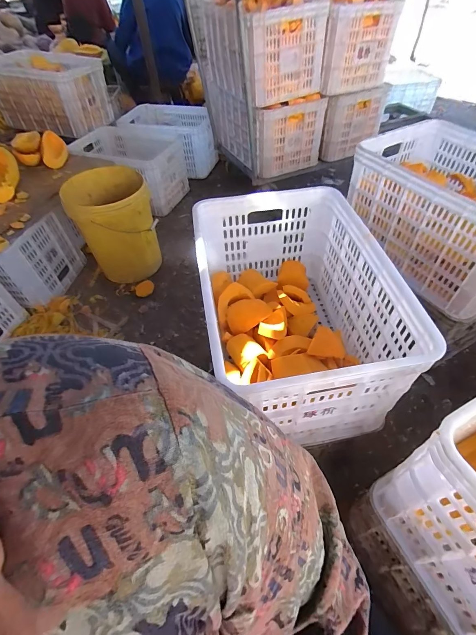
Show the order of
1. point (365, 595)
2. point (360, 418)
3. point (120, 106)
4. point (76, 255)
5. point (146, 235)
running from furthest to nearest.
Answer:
1. point (120, 106)
2. point (76, 255)
3. point (146, 235)
4. point (360, 418)
5. point (365, 595)

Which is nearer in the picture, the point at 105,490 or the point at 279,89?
the point at 105,490

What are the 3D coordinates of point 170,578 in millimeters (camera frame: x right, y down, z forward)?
(-30, 116, 135)

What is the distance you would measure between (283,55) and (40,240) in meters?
1.160

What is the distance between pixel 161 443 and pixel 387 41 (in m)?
1.837

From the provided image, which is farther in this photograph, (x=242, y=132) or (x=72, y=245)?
(x=242, y=132)

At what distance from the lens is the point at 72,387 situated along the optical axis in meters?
0.145

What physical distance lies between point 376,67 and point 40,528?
1.883m

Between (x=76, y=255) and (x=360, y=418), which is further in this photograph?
(x=76, y=255)

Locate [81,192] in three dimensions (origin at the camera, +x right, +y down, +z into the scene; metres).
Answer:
(-0.599, -0.475, 1.258)

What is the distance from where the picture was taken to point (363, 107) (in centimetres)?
154.1

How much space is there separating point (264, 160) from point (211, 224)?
3.039 feet

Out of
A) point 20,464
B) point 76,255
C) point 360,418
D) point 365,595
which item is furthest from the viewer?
point 76,255

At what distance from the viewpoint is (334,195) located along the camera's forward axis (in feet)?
2.580

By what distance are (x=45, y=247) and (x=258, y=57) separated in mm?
1078

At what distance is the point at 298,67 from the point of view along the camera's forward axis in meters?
1.308

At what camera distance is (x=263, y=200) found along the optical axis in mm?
788

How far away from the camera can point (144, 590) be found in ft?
0.419

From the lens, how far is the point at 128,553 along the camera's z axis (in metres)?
0.124

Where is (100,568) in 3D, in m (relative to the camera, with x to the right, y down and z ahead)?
(-0.056, 0.103, 0.126)

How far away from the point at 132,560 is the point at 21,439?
66mm

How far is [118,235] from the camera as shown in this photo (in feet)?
3.913

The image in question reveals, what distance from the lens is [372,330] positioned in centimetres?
67.7
